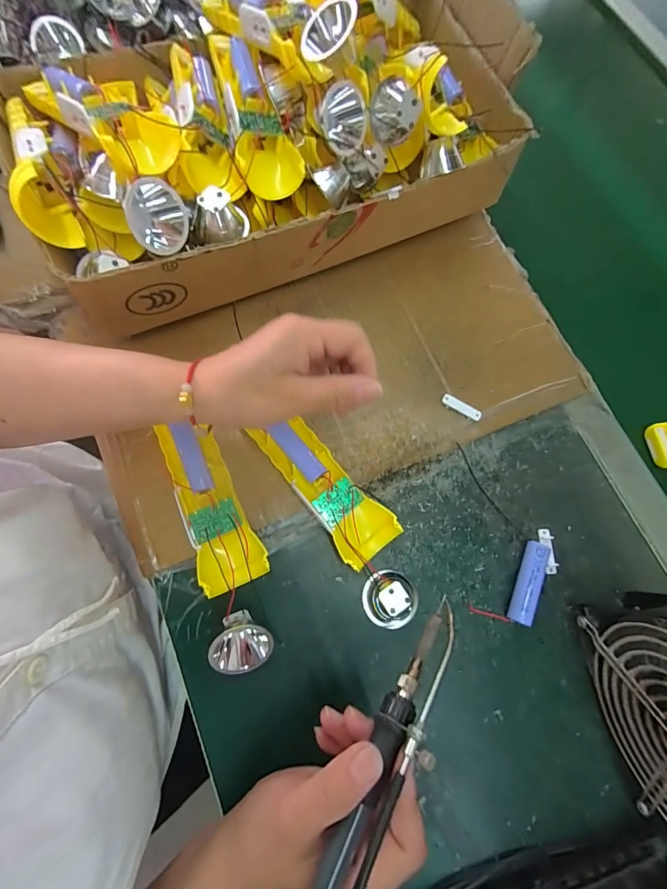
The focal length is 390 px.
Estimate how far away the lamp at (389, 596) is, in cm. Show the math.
Edge pixels: (389, 569), (389, 630)
Real size ≈ 4.7 cm
Size in the image = 630 - 569 = 61 px
Depth = focal length × real size / size in the image = 390 × 4.7 / 61 = 30.0 cm
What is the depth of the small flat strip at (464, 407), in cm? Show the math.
Edge pixels: (441, 397), (481, 418)
Real size ≈ 4.0 cm
Size in the image = √((481 - 441)² + (418 - 397)²) = 45 px
Depth = focal length × real size / size in the image = 390 × 4.0 / 45 = 34.7 cm
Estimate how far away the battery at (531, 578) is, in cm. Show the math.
Edge pixels: (541, 543), (518, 624)
Real size ≈ 6.7 cm
Size in the image = √((541 - 518)² + (624 - 543)²) = 84 px
Depth = focal length × real size / size in the image = 390 × 6.7 / 84 = 31.1 cm
